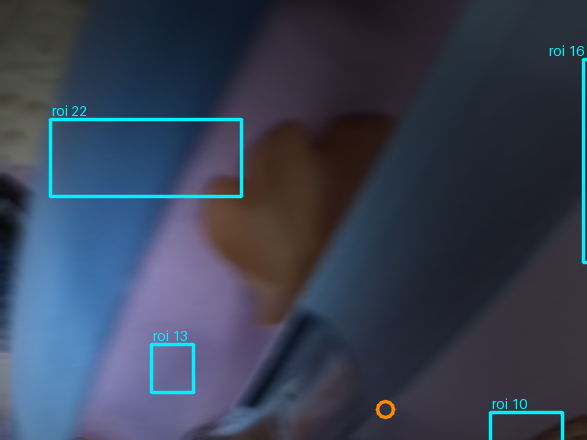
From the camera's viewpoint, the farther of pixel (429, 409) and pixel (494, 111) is pixel (429, 409).
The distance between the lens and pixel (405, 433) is 10.6 centimeters.
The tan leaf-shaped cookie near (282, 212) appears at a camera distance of 6.9 centimeters.
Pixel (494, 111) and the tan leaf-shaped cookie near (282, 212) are 3.4 centimeters apart.
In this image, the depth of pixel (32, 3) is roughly 5.3 centimeters.
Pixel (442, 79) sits 6.1 centimeters from the camera.
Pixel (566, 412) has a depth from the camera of 9.6 centimeters.
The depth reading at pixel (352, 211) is 6.7 centimeters.
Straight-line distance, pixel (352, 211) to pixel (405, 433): 6.9 centimeters.
